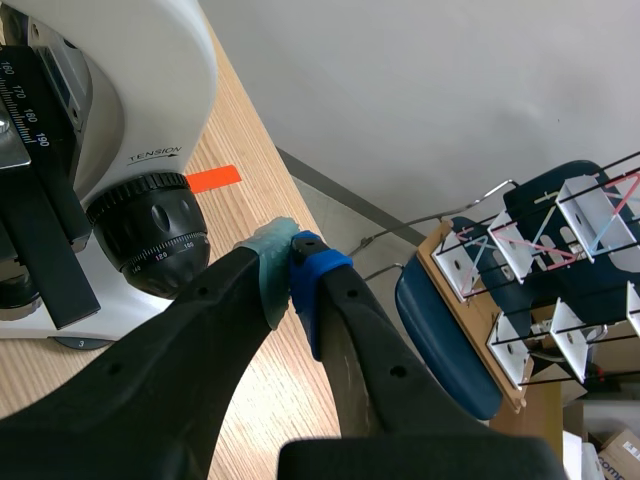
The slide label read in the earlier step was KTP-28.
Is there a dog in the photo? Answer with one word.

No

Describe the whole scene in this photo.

A white instrument with black dials and a ruler-like scale, which looks like a microscope, stands on a light wood-grain table. A black gripper with coloured tips reaches in from the bottom of the view. Beyond the table are a plain pale wall, a chair and a structure of thin rods and white plates.

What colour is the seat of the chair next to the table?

The chair seat is dark blue.

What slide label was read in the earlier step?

The slide label was KTP-28.

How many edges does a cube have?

Twelve edges

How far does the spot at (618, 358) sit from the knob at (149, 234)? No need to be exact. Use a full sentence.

The knob at (149, 234) and the spot at (618, 358) are 66 in apart.

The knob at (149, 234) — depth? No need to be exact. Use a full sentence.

The distance from the camera to the knob at (149, 234) comes out to 8 in.

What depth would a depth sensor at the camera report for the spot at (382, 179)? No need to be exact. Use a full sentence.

The camera is separated from the spot at (382, 179) by 55 in.

